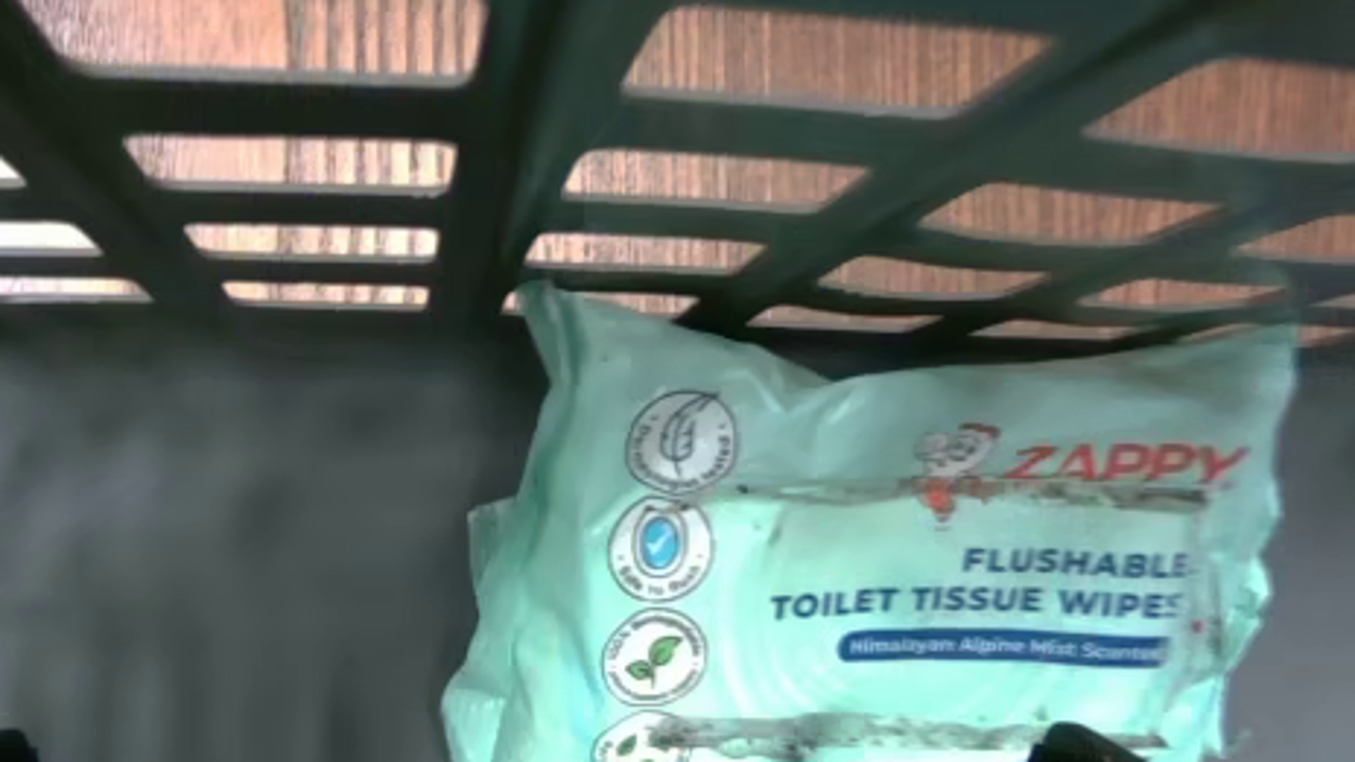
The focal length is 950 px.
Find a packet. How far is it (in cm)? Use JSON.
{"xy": [824, 579], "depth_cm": 12.9}
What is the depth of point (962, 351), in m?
0.149
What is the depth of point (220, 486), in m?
0.148
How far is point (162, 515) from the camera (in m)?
0.147
